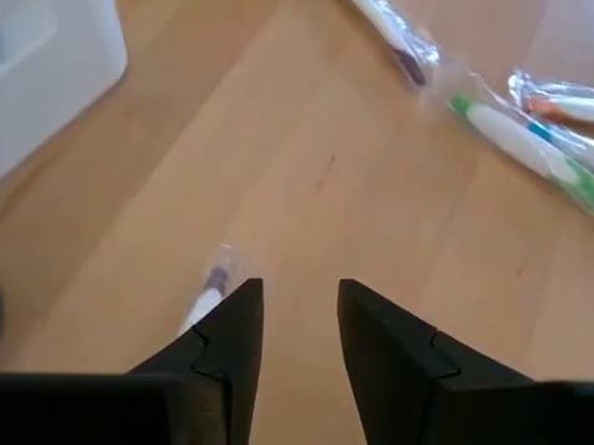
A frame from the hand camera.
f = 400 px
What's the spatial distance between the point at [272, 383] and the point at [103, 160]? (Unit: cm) 13.4 cm
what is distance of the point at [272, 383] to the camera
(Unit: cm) 16.5 cm
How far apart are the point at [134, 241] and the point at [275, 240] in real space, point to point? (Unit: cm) 6.5 cm
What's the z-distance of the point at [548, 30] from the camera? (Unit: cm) 25.5 cm
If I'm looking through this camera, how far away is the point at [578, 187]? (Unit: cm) 20.9 cm
